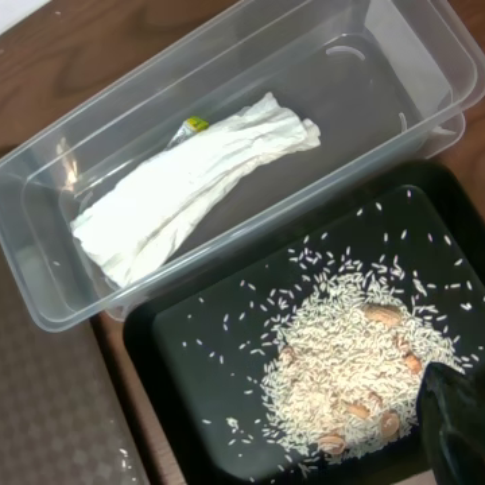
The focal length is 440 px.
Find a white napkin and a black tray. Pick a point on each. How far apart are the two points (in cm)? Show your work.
White napkin: at (139, 222), depth ≈ 34.9 cm
Black tray: at (196, 384), depth ≈ 36.5 cm
Offset across the image ≈ 14.2 cm
Depth offset = 36.5 - 34.9 = 1.6 cm
Straight-line distance = √(offset across the image² + depth offset²) = √(14.2² + 1.6²) = 14.3 cm
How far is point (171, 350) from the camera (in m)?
0.373
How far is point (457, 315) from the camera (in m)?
0.318
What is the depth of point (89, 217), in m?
0.351
